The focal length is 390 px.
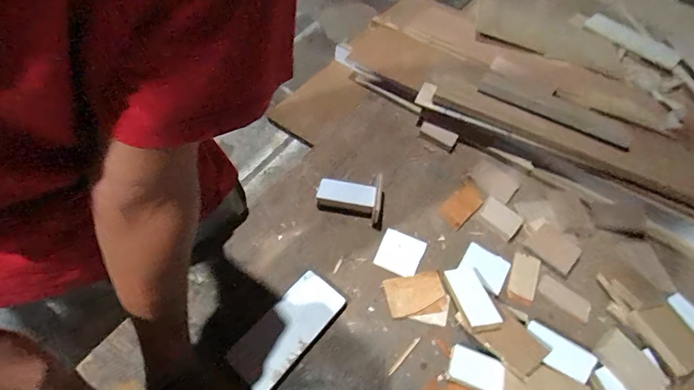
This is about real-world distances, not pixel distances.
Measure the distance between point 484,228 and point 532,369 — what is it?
235 millimetres

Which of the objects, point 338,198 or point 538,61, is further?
point 538,61

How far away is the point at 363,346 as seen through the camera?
551 mm

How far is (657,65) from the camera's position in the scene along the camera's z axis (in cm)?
88.2

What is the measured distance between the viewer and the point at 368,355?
21.40 inches

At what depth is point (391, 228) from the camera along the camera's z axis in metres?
0.664

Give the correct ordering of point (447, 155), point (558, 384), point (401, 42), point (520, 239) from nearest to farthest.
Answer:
point (558, 384)
point (520, 239)
point (447, 155)
point (401, 42)

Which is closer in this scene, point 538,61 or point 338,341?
point 338,341

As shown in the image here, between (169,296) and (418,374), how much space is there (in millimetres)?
345

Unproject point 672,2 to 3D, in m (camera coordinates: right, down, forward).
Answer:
(0.862, -0.509, 1.029)

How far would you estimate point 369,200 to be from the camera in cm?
65.7

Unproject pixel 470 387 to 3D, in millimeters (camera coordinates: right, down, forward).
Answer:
(167, 259, 523)

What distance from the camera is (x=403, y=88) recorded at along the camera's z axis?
2.769ft

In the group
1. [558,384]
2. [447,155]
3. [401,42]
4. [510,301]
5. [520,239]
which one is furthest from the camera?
[401,42]

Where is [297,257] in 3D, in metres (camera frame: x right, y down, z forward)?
(-0.078, 0.099, 0.616)

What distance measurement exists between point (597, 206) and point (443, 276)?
340 millimetres

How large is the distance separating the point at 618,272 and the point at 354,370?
43.9 cm

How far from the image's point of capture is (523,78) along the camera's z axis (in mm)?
863

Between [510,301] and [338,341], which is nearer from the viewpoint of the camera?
[338,341]

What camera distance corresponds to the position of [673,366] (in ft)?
1.744

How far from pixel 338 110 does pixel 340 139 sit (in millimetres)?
82

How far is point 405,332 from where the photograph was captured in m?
0.566

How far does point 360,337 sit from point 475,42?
77.2 cm
